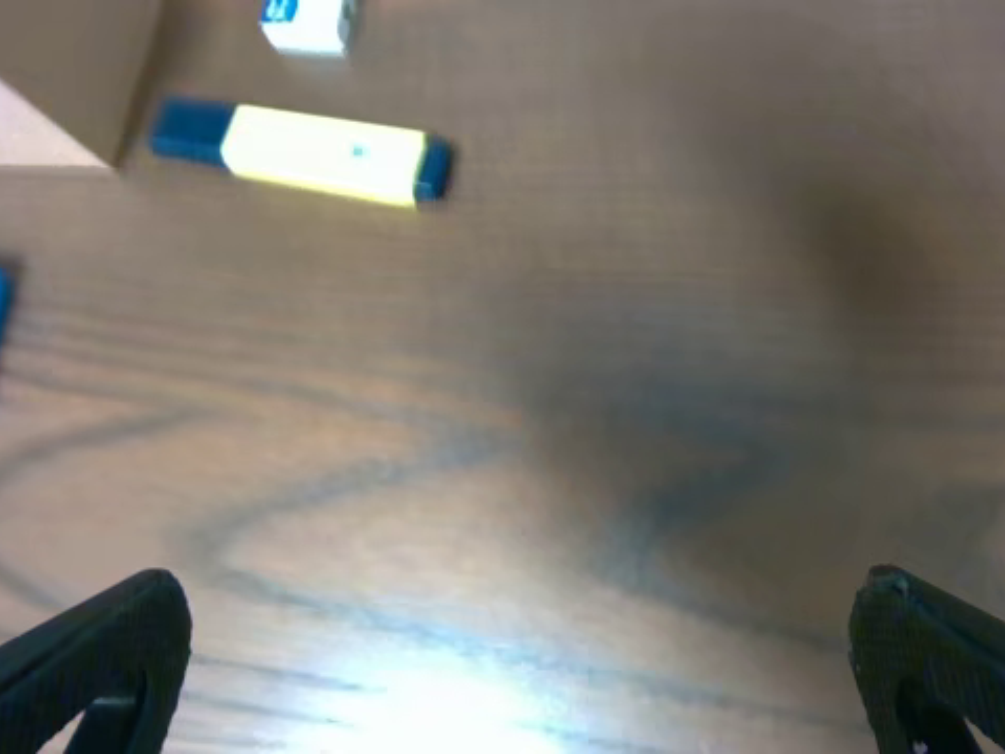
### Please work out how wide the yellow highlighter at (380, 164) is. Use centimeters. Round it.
Best guess: 3 centimeters.

